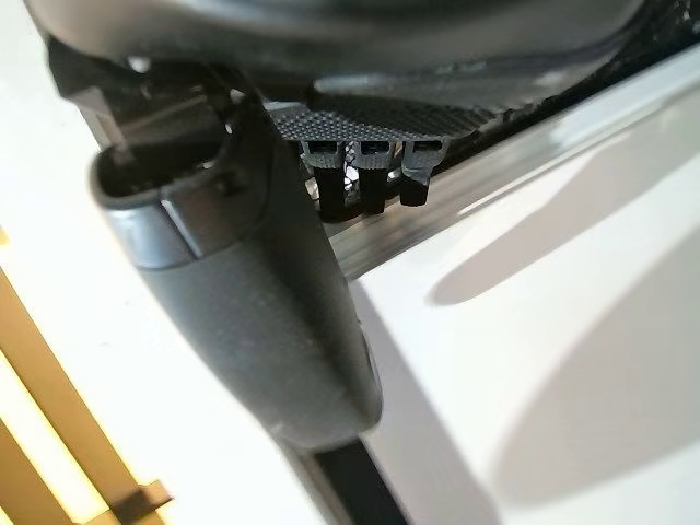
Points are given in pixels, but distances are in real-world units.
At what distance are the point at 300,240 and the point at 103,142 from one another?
10.9cm

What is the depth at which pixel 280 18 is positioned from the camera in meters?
0.05

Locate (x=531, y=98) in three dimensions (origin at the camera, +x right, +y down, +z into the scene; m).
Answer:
(0.035, -0.033, 0.063)

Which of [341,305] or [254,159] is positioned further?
[341,305]

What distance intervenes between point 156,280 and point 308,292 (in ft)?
0.09

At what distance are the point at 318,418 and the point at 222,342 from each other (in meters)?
0.03

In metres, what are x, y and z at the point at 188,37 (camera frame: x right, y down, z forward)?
(-0.025, -0.036, 0.051)

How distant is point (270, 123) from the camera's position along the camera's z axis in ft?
0.20

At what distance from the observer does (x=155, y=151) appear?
0.05 m

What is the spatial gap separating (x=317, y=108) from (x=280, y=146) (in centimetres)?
1.3

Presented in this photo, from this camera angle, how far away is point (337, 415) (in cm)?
8.7

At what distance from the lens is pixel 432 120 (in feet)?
0.24

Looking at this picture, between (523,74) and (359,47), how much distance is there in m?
0.03

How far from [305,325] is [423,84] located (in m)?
0.05

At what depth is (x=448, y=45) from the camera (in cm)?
5.3

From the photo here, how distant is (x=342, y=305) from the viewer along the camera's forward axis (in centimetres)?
7.8

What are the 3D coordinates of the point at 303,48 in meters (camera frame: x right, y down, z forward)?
(-0.007, -0.036, 0.052)

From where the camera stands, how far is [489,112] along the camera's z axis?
0.229 ft

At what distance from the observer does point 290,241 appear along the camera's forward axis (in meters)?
0.06

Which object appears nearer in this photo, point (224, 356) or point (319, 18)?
point (319, 18)
